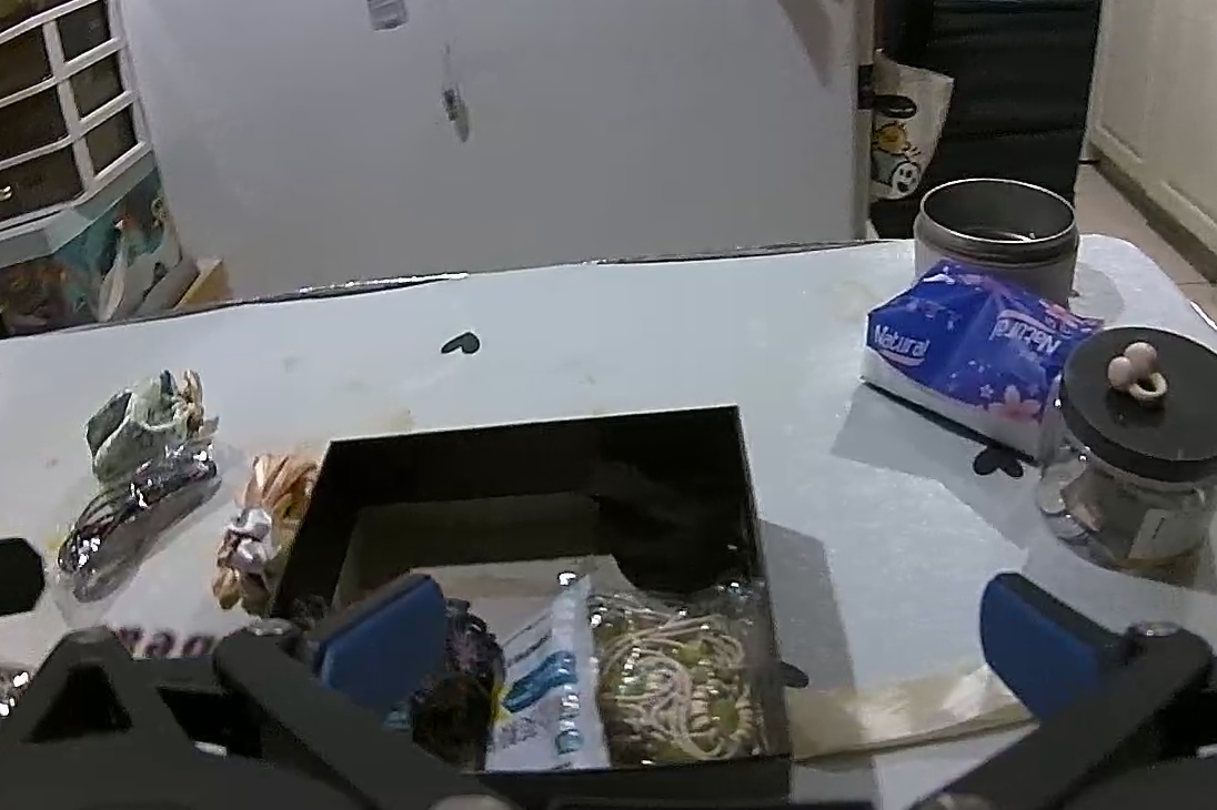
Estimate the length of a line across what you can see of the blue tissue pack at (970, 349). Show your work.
Physical span ~ 8.3 cm
Endpoints: (941, 414), (1003, 280)
Apparent span = sqrt((1003 - 941)**2 + (414 - 280)**2) = 148 px
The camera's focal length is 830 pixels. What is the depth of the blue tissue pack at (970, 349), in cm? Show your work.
Depth = focal length * physical span / apparent span = 830 * 8.3 / 148 = 46.5 cm
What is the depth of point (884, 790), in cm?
28.7
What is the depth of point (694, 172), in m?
1.228
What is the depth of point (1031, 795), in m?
0.057
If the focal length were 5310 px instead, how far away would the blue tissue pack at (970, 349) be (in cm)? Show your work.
Depth = focal length * physical span / apparent span = 5310 * 8.3 / 148 = 297.8 cm
